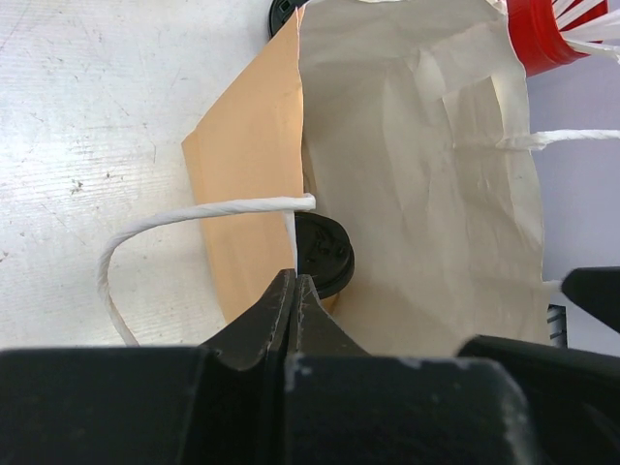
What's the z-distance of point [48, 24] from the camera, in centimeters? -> about 31.1 centimeters
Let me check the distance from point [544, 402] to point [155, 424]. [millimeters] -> about 104 millimeters
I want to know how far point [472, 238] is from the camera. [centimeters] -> about 23.0 centimeters
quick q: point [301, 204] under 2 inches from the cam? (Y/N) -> N
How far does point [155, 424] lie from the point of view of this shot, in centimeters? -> about 3.0 centimeters
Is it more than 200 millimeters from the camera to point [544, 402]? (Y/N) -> N
